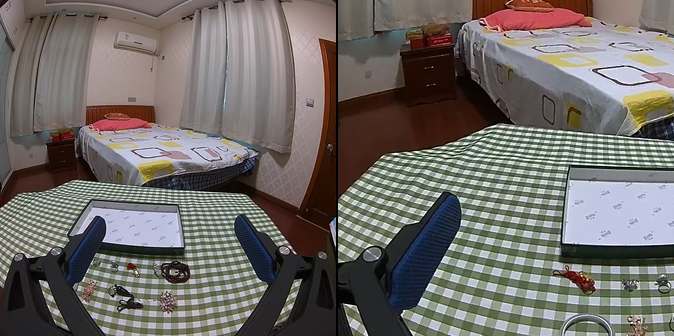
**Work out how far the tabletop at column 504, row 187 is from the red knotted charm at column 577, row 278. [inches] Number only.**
10.0

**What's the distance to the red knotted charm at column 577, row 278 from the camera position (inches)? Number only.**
14.5

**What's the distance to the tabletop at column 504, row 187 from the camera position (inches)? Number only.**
22.5

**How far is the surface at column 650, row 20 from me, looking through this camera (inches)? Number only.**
74.2

